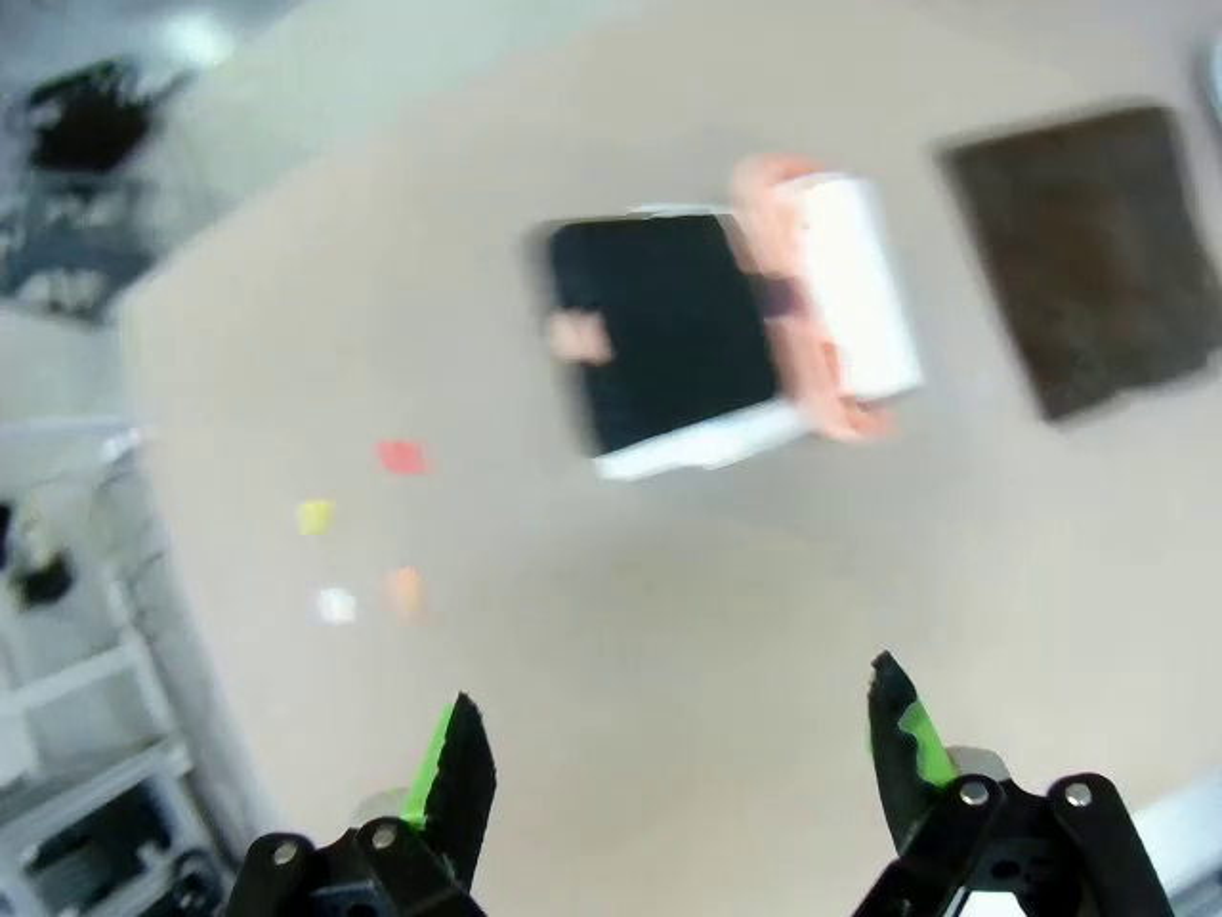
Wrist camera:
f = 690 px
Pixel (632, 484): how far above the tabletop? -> 0.0 cm
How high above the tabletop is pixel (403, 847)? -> 29.2 cm
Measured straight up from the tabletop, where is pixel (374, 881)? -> 29.9 cm
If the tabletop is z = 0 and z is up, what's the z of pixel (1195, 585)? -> 0.0 cm
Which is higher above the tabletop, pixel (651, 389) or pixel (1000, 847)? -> Pixel (1000, 847)
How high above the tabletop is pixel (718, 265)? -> 10.9 cm
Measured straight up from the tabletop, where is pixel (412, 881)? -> 29.8 cm
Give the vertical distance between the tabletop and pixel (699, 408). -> 13.1 cm
